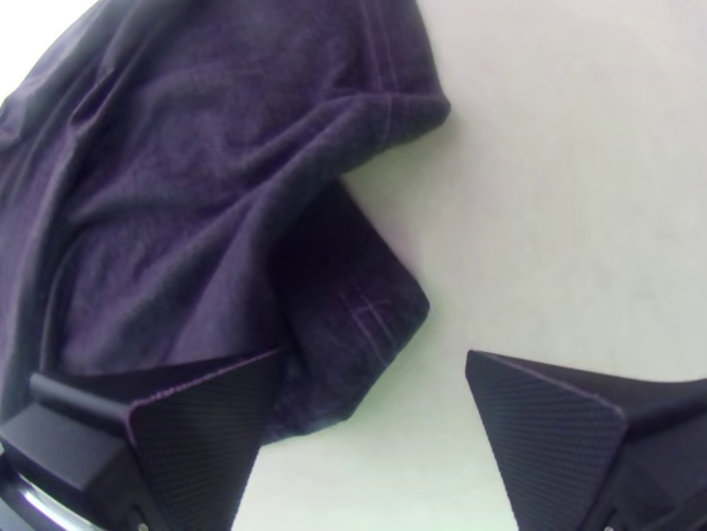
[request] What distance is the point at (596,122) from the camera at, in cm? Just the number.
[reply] 11.8
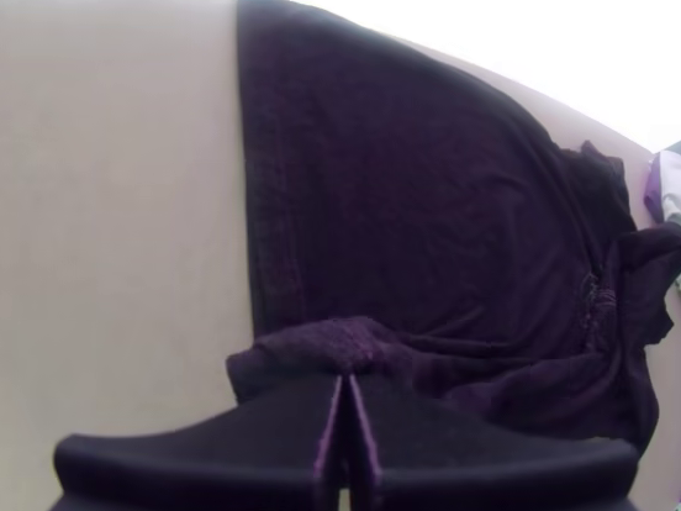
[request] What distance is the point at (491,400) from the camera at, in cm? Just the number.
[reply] 29.1
